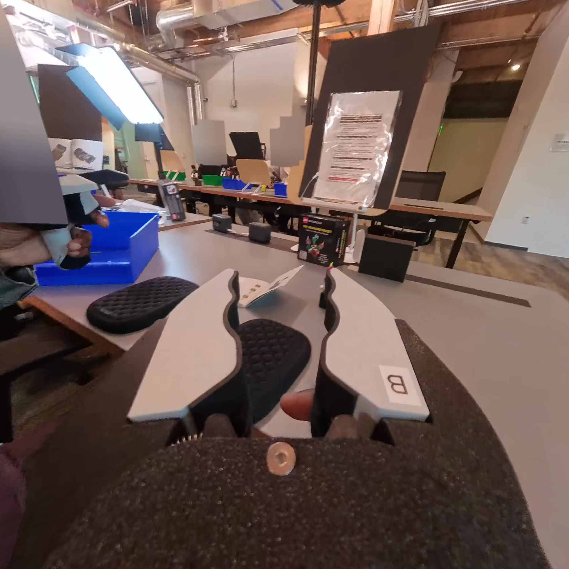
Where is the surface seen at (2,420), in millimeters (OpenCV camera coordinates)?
(-460, 223, 405)

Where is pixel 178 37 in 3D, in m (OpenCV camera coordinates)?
(-1.817, -4.258, 4.363)

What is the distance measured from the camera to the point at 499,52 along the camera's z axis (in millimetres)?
4890

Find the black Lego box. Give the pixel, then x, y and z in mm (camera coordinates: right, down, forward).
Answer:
(322, 240), at (109, -122, 695)

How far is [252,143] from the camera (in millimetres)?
2142

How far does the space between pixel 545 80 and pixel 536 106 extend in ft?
0.995

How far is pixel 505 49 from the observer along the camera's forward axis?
4829 mm

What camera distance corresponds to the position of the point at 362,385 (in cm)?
6.8

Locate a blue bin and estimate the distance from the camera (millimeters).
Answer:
(117, 245), 746 millimeters

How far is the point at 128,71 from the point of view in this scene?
0.957m

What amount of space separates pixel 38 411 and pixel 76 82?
1.331 metres

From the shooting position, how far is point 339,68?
0.717 meters

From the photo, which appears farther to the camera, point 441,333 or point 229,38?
point 229,38

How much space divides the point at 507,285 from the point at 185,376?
35.22 inches

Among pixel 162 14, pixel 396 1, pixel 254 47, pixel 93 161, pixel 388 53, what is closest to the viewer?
pixel 388 53

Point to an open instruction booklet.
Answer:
(264, 288)

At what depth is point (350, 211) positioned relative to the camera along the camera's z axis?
2.451 ft

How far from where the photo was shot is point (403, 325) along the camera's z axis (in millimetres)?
90

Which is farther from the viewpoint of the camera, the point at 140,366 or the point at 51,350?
the point at 51,350

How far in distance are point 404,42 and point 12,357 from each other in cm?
107.2

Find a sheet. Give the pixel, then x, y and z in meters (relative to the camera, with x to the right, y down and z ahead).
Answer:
[354,145], at (0.203, -0.396, 0.717)
